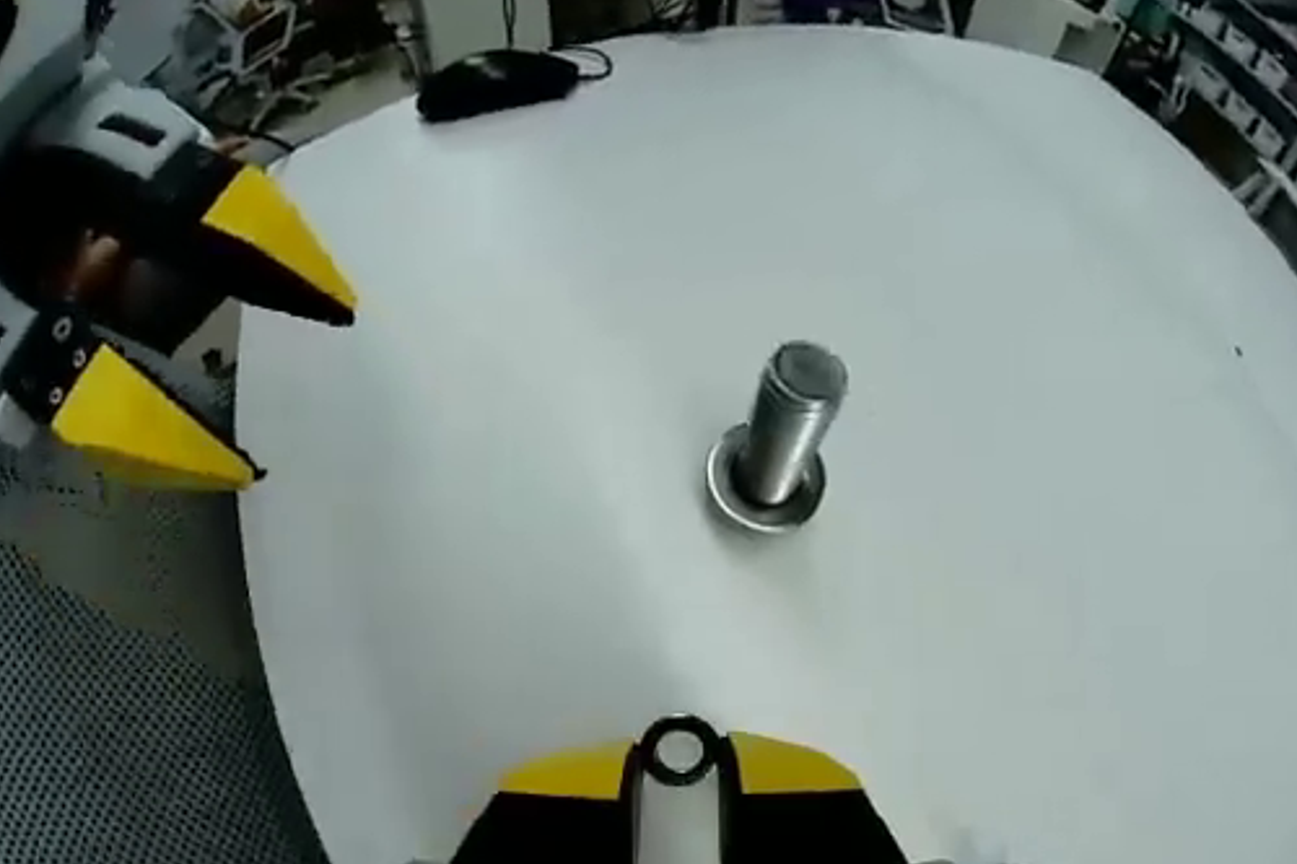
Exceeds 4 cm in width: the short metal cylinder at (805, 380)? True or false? false
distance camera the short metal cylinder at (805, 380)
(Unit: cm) 11.5 cm
